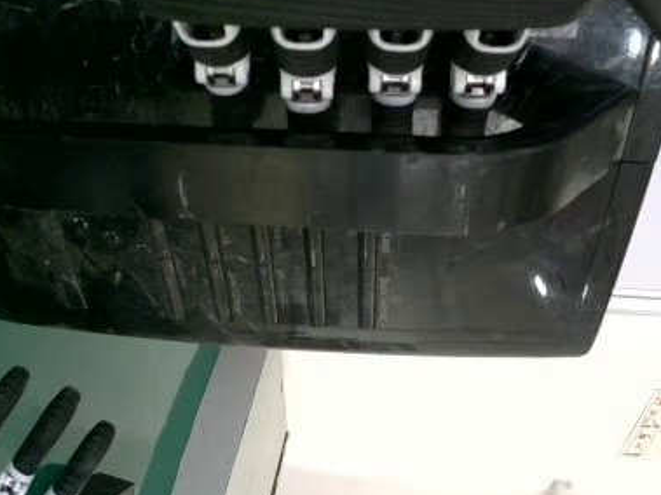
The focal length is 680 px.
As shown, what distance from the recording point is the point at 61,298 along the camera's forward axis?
264 mm

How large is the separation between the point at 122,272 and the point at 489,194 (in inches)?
5.78

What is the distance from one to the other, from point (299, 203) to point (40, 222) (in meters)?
0.120

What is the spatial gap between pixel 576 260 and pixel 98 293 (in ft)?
0.587

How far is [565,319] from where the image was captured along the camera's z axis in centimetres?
24.1

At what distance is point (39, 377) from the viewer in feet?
1.338

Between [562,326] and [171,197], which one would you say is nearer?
[171,197]

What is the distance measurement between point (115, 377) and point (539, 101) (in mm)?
440

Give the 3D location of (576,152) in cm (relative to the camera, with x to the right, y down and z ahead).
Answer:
(6.3, -2.4, 16.4)

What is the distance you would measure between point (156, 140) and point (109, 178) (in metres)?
0.019

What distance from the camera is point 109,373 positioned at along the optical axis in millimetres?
508

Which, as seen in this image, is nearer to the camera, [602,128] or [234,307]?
[602,128]

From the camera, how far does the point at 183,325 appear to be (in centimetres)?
26.4

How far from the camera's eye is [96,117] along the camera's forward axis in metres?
0.203

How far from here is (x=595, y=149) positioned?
0.171 metres

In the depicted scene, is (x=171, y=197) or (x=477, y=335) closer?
(x=171, y=197)

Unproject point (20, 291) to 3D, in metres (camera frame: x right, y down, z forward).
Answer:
(-0.129, 0.021, 0.265)

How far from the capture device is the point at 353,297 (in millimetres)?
241

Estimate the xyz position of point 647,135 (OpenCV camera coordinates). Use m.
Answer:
(0.094, -0.032, 0.184)

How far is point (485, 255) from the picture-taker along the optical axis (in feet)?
0.727

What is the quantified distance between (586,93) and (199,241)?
135 millimetres
